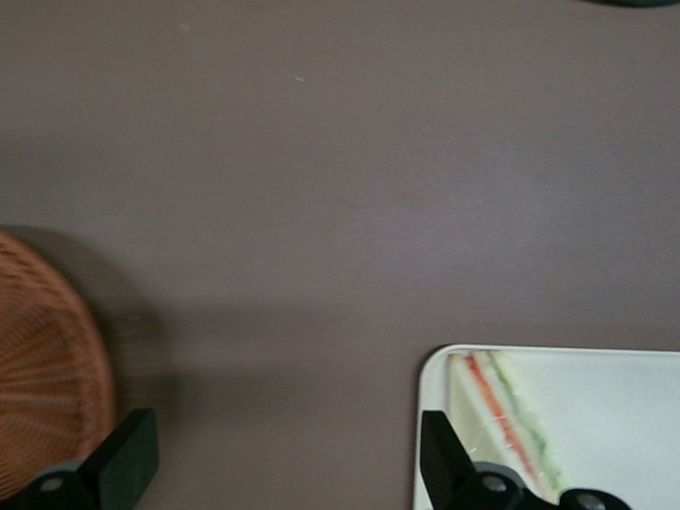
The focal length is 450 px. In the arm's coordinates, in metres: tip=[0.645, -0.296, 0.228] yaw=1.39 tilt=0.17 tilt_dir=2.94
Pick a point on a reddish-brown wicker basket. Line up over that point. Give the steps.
Reddish-brown wicker basket: pixel (34, 393)
Spot straight below the gripper: (310, 333)
Error right in the picture ~ -0.230 m
Error up in the picture ~ -0.045 m
Picture right, in the arm's axes = (cos(yaw), sin(yaw)) = (cos(1.39), sin(1.39)) = (0.180, 0.984)
Picture up, in the arm's axes = (-sin(yaw), cos(yaw)) = (-0.984, 0.180)
Move = error right * picture right + error up * picture up = -0.230 * (0.180, 0.984) + (-0.045) * (-0.984, 0.180) = (0.003, -0.234) m
New position = tip + move = (0.645, -0.296) + (0.003, -0.234) = (0.648, -0.530) m
Distance to move = sqrt(0.003**2 + (-0.234)**2) = 0.234 m
Already lined up (within 0.02 m)? 0.234 >= 0.02, so no
